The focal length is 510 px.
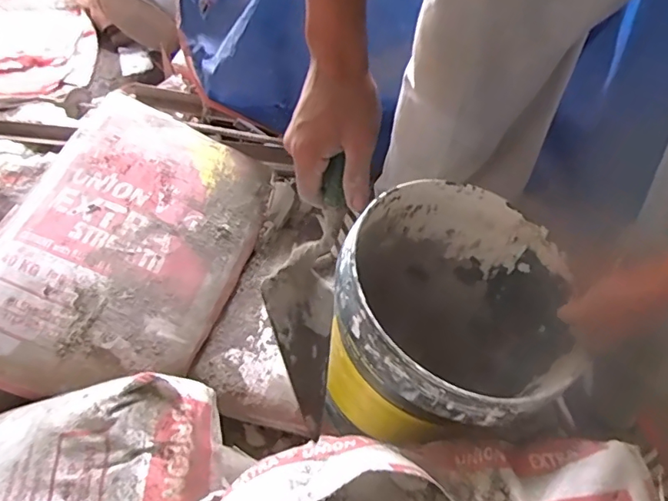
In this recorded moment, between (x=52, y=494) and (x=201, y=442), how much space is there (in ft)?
0.568

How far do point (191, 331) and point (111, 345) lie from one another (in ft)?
0.394

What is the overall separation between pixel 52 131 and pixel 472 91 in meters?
1.237

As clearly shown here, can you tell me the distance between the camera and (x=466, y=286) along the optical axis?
2.627ft

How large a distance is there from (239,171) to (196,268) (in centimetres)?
23.0

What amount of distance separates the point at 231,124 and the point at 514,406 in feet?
3.476

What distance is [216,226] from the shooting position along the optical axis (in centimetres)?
91.1

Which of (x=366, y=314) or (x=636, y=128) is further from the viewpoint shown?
(x=636, y=128)

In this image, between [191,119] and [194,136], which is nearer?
[194,136]

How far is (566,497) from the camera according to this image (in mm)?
483

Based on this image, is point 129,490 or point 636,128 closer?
point 129,490

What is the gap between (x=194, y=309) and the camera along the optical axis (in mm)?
844

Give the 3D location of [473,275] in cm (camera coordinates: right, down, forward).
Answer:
(21.6, 3.9, 78.2)

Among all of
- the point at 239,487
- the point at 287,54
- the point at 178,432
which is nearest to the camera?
the point at 239,487

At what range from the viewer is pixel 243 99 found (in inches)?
40.29

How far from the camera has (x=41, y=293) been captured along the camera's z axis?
0.797 meters

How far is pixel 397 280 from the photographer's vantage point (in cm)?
84.7

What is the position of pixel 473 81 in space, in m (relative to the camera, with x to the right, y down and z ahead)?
(0.162, -0.196, 0.587)

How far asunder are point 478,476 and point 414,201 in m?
0.352

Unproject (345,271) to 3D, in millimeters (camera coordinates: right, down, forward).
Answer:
(13, 24, 578)

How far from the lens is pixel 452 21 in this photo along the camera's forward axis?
557mm

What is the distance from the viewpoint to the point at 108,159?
92.5 cm

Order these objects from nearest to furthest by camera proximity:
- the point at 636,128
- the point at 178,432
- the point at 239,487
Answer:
the point at 239,487
the point at 178,432
the point at 636,128
